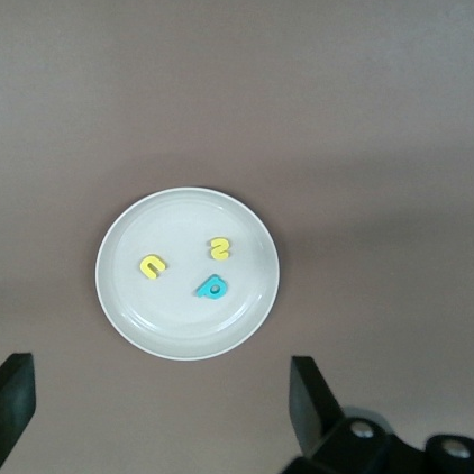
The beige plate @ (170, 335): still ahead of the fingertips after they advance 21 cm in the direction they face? yes
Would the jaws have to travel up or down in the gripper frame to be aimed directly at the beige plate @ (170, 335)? down
